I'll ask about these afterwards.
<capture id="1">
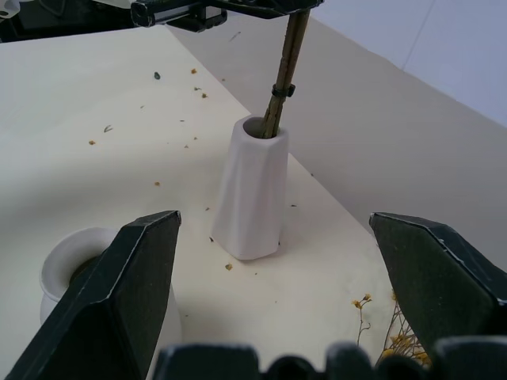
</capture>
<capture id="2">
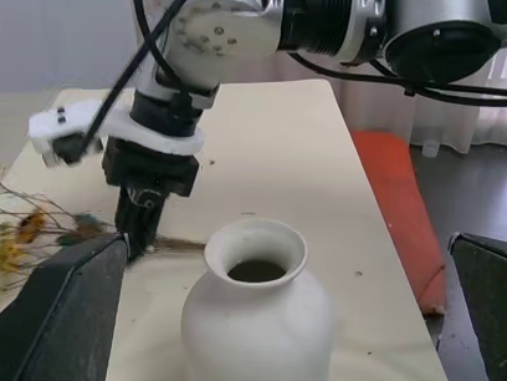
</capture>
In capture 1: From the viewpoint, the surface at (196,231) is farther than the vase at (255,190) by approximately 90 millimetres.
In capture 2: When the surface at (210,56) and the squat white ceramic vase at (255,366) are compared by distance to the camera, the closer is the squat white ceramic vase at (255,366).
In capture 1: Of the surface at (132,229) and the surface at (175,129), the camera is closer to the surface at (132,229).
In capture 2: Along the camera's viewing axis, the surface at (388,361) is 323 millimetres out.
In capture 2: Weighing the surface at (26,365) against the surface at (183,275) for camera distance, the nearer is the surface at (26,365).
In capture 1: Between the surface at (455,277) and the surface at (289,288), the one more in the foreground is the surface at (455,277).
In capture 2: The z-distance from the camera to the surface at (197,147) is 362 millimetres.
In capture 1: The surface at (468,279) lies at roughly 63 millimetres from the camera.
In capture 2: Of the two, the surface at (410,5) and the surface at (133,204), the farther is the surface at (133,204).
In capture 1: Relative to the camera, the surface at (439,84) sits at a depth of 609 millimetres.
